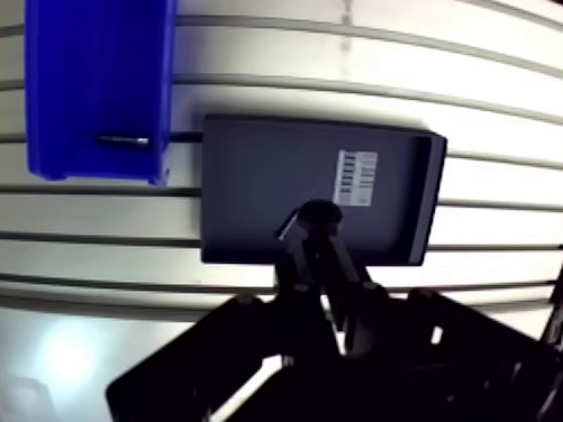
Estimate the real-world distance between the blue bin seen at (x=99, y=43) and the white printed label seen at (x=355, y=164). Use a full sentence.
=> The vector from the blue bin seen at (x=99, y=43) to the white printed label seen at (x=355, y=164) has a length of 244 millimetres.
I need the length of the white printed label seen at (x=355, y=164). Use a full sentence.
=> Measured along its longest side, the white printed label seen at (x=355, y=164) is about 50 millimetres.
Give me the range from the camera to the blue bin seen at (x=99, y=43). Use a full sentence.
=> The blue bin seen at (x=99, y=43) sits 326 millimetres from the camera.
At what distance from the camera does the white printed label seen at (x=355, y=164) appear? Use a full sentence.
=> The photo places the white printed label seen at (x=355, y=164) at a depth of 370 millimetres.
